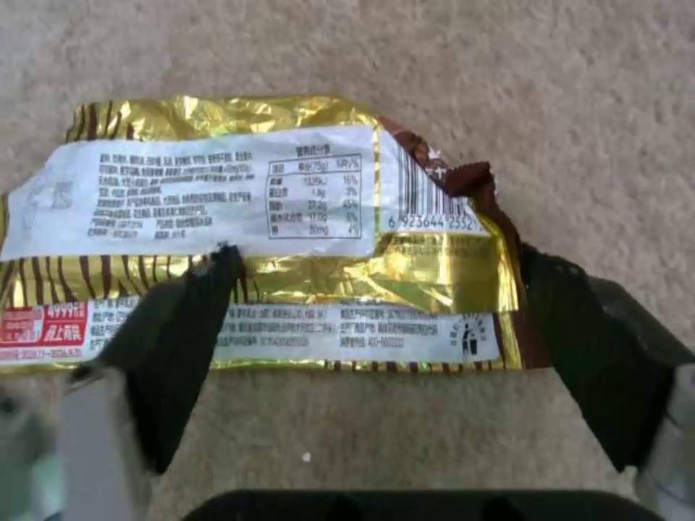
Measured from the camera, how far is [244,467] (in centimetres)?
12.0

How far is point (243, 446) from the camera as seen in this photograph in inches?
4.77

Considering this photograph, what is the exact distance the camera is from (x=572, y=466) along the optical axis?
0.377 feet

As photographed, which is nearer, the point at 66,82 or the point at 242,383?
the point at 242,383

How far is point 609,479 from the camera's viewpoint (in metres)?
0.11

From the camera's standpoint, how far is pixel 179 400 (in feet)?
0.28

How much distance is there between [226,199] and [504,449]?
0.11 m

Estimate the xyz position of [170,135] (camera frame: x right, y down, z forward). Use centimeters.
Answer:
(-6.3, -3.4, 12.3)

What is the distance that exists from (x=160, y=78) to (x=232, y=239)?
0.07 metres

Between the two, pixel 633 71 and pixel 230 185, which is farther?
pixel 633 71

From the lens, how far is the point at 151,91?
0.15 m

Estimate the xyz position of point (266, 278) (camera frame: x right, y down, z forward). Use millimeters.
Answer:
(-27, 4, 116)

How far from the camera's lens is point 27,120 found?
14.8cm

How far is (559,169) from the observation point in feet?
0.44

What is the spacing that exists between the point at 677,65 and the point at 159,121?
0.648 ft

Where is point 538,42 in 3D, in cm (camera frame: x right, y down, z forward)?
(7.7, -6.8, 14.3)

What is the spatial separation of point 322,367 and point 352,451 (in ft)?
0.08

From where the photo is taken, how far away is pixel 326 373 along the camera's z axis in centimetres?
12.3

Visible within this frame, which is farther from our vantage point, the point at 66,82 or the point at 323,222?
the point at 66,82

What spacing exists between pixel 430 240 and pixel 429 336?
0.91 inches

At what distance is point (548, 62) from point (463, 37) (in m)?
0.03
